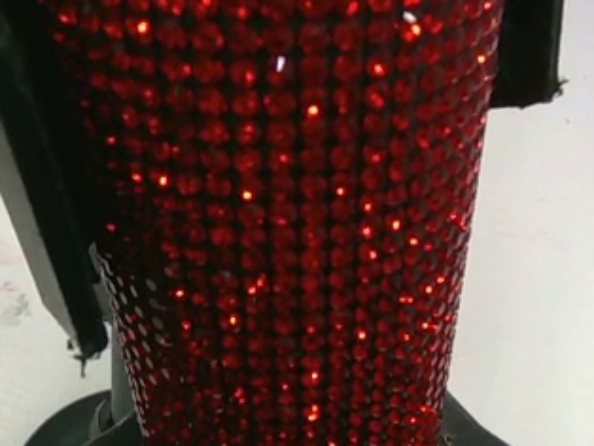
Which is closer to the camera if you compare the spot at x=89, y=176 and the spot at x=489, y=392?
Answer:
the spot at x=89, y=176
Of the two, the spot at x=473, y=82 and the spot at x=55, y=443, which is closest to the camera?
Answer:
the spot at x=473, y=82
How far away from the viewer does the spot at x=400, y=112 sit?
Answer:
6.2 centimeters
